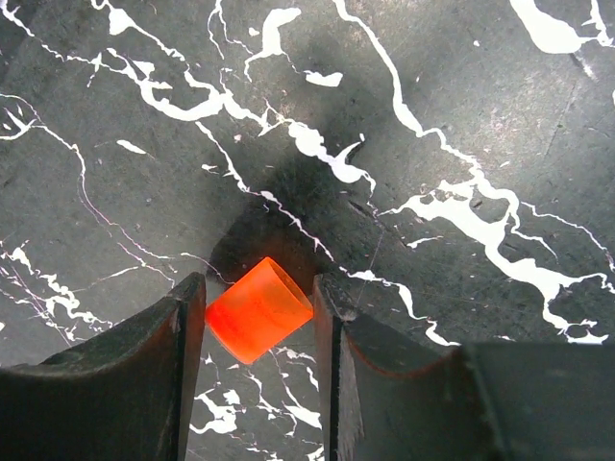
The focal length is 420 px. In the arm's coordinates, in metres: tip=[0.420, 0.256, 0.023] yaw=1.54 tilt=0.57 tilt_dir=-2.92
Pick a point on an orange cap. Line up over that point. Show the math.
Orange cap: at (261, 309)
Going straight down, the gripper lands at: (259, 284)
Gap right in the picture ≈ 0.003 m
Gap up in the picture ≈ -0.004 m
Picture right, in the arm's axes = (cos(yaw), sin(yaw)) = (cos(1.54), sin(1.54)) = (0.031, 1.000)
Picture up, in the arm's axes = (-sin(yaw), cos(yaw)) = (-1.000, 0.031)
Move = gap right × picture right + gap up × picture up = 0.003 × (0.031, 1.000) + (-0.004) × (-1.000, 0.031) = (0.004, 0.003) m
Goal = tip + move = (0.420, 0.256) + (0.004, 0.003) = (0.424, 0.259) m
Distance to move = √(0.004² + 0.003²) = 0.005 m
Lined up before the move (within 0.02 m)? 0.005 < 0.02, so yes
